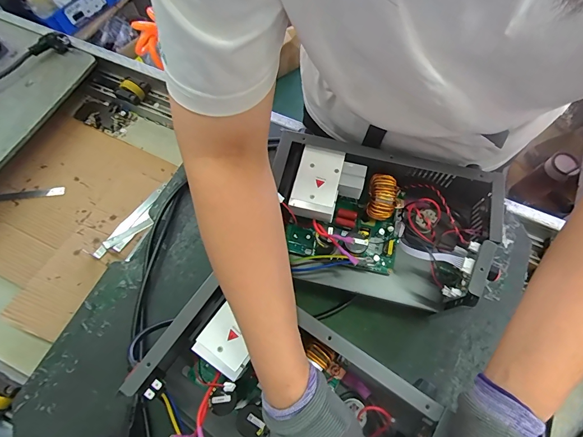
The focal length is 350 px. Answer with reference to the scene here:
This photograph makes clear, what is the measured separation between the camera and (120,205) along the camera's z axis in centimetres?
68.9

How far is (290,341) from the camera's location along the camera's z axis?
297 millimetres

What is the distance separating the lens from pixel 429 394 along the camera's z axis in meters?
0.325

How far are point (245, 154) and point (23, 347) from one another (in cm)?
54.3

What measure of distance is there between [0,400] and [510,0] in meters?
0.742

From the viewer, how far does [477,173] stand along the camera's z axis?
404mm

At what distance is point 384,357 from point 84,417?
409mm

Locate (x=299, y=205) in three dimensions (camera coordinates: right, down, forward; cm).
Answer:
(1.1, -1.6, 41.3)

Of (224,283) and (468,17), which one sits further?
(224,283)

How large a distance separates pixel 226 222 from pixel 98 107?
663mm

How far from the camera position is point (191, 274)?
0.543m

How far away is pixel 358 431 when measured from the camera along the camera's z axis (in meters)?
0.285

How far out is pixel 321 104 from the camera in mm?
460

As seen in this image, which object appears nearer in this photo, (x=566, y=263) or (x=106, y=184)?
(x=566, y=263)

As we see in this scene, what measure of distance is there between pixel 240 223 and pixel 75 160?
60.2cm

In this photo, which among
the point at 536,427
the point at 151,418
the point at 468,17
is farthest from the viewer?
the point at 151,418

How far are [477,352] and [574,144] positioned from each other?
78.5cm

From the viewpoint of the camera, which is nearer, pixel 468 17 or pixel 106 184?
pixel 468 17

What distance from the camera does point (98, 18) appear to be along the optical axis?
132.8 centimetres

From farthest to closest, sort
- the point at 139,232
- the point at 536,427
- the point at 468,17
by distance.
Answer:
1. the point at 139,232
2. the point at 536,427
3. the point at 468,17

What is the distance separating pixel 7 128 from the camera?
2.239 ft

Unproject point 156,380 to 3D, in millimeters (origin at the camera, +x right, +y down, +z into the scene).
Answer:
(-132, 160, 354)

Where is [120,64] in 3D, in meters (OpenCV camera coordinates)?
(-0.346, -0.317, 0.743)
